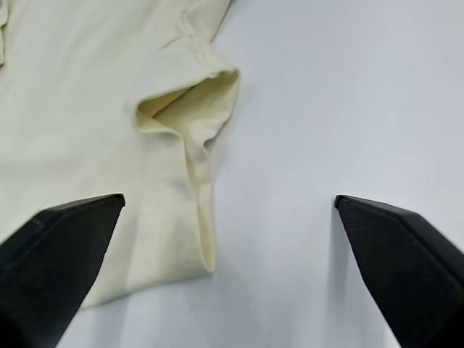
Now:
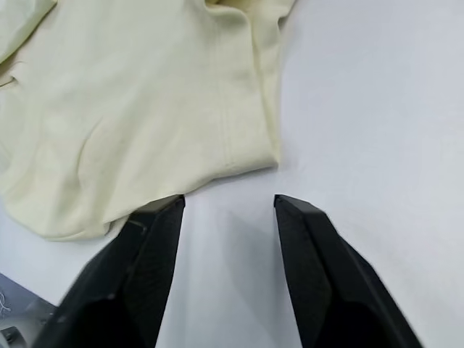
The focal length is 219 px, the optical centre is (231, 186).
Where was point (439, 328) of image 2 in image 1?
out of view
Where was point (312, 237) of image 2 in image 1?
on the gripper
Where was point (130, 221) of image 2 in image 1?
on the gripper
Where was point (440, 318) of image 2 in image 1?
out of view
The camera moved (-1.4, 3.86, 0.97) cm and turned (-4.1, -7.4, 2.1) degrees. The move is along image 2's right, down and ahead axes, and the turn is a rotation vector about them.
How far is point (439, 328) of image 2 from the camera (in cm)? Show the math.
In image 1: out of view, so can't triangulate
Depth by eye ~ 7.7 cm
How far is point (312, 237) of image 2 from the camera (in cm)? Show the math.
In image 1: it moves with the camera, so can't triangulate
Depth by eye ~ 6.4 cm
